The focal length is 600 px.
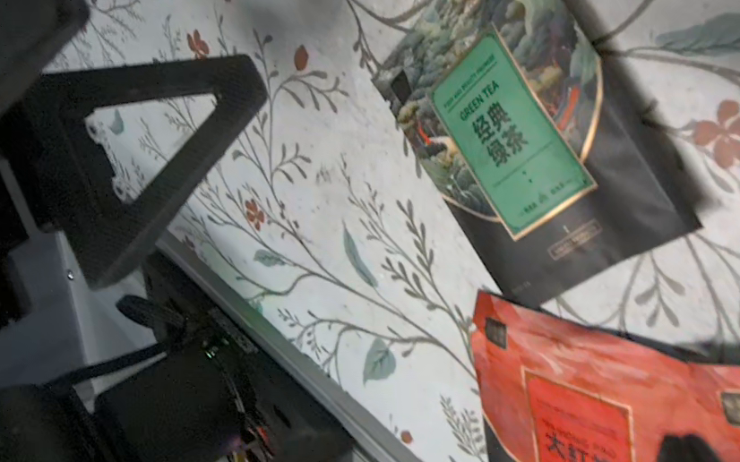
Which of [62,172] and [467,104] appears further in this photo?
[62,172]

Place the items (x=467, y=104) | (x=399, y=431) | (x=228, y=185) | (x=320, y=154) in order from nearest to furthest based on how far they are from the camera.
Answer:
(x=467, y=104)
(x=320, y=154)
(x=399, y=431)
(x=228, y=185)

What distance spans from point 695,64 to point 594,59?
25mm

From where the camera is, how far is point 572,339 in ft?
0.591

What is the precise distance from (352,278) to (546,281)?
10.5 centimetres

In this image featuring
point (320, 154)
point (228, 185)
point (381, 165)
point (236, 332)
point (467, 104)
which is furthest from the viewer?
point (236, 332)

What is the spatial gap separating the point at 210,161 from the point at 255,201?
10.6cm

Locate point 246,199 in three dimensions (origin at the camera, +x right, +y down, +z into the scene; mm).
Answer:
(-57, -17, 317)

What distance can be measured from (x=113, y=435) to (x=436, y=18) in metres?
0.271

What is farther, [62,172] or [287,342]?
[287,342]

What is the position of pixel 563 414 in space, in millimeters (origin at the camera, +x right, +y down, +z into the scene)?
(62, 53, 191)

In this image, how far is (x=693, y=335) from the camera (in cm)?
15.0

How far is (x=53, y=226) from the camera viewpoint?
0.215 m

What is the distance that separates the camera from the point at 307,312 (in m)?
0.309

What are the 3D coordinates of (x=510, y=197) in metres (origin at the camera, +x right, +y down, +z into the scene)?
(0.043, -0.010, 0.179)

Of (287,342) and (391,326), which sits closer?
(391,326)

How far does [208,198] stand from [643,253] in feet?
0.828

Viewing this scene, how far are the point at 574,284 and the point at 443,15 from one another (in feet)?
0.276

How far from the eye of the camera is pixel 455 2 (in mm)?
165

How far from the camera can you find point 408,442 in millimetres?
281

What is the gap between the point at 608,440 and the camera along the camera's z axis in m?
0.181

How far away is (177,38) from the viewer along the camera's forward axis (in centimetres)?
31.5

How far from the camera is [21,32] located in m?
0.099
